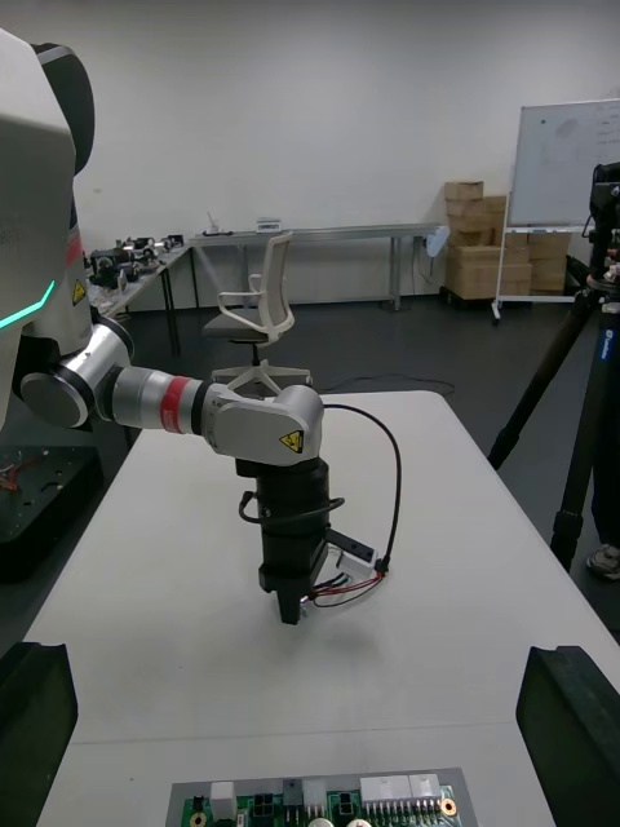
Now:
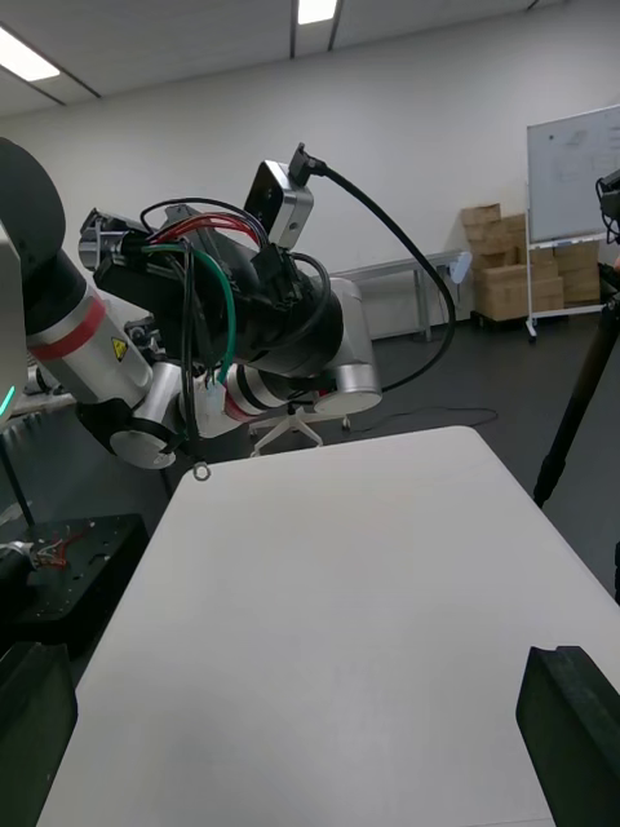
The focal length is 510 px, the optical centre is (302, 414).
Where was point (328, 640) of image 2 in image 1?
hidden
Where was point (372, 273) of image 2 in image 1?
[350, 234]
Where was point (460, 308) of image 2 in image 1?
[431, 281]
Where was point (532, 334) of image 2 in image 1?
[496, 316]
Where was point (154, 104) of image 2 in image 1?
[142, 15]
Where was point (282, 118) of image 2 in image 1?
[277, 56]
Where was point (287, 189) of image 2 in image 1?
moved
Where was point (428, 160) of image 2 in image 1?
[420, 126]
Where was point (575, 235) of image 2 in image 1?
[550, 225]
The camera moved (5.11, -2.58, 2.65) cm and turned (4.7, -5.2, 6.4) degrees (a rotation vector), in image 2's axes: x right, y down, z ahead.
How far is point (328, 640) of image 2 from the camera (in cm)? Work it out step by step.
Same point in image 1: hidden, so can't triangulate
Depth by eye ≈ 68.8 cm
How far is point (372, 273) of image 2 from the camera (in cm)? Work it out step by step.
Same point in image 1: (350, 234)
Lens distortion: small
Without the rotation = (350, 234) rotated by (-4.7, 5.2, -6.4) degrees = (377, 271)
Parallax in x = 377 − 372 = 5 px, too small to triangulate
Depth by eye ≈ 507.1 cm
